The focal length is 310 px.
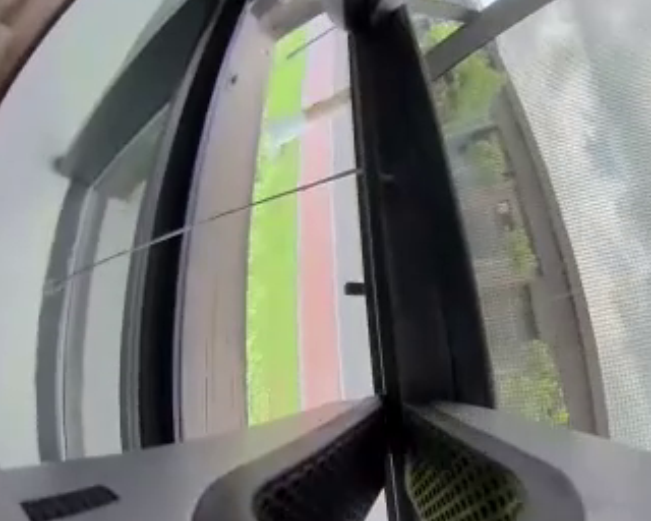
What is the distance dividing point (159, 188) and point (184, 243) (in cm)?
5.8

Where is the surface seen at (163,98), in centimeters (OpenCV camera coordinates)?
(-35.4, -33.2, 58.8)

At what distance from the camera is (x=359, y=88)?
15.0cm

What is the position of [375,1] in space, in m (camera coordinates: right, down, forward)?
(0.023, -0.155, 0.147)

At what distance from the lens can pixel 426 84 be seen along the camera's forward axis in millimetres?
133

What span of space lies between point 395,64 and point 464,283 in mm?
122

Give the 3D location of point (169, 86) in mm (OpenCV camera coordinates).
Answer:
(-327, -342, 558)

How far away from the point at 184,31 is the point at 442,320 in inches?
23.92

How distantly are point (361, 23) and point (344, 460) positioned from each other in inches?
8.64

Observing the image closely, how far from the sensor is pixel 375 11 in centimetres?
15.1

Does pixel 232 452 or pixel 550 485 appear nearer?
pixel 550 485

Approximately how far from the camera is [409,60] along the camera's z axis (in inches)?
5.51

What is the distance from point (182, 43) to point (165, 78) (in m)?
0.096

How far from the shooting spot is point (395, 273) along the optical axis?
123 mm

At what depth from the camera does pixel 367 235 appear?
13.0 centimetres

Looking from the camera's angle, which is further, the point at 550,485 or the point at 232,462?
the point at 232,462

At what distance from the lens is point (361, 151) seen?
141mm

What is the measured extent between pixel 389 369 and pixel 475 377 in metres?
0.033

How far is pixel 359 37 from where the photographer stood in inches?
6.44

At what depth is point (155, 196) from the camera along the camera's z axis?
0.278m
